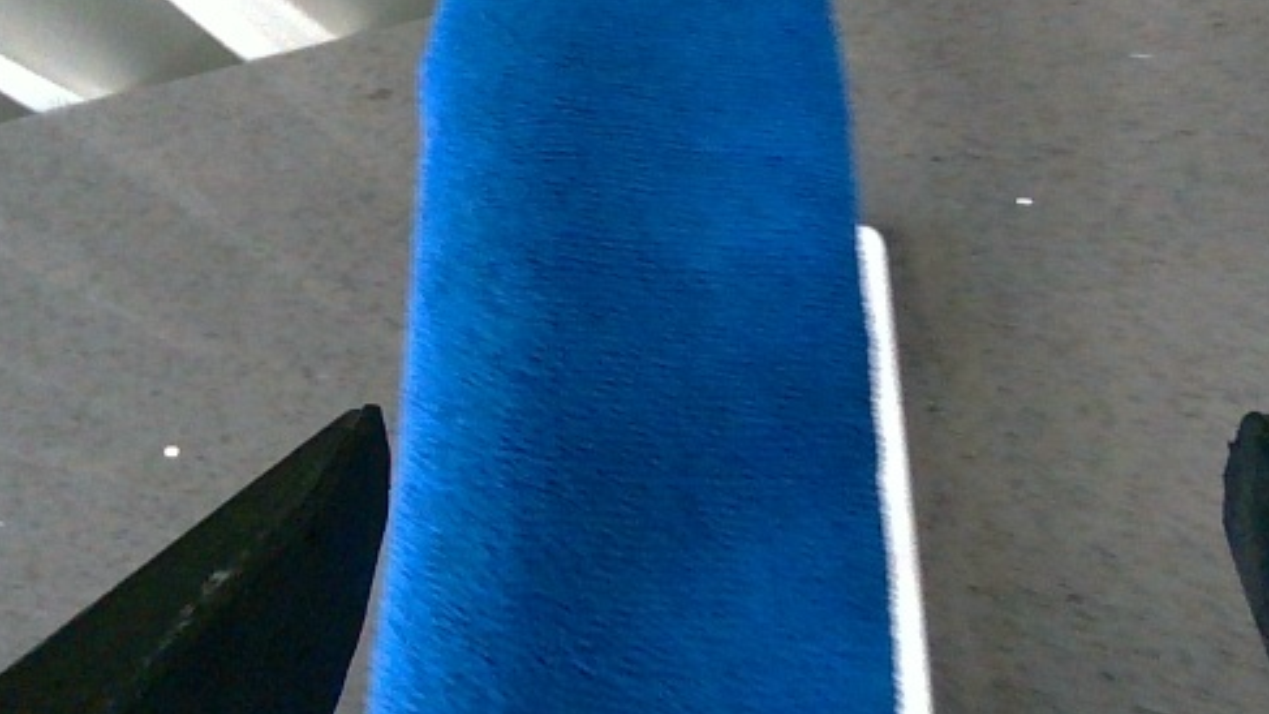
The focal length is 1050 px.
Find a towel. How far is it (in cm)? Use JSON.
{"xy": [634, 624], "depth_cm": 19.3}
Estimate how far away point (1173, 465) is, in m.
0.317
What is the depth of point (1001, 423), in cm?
33.9
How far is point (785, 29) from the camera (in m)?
0.266
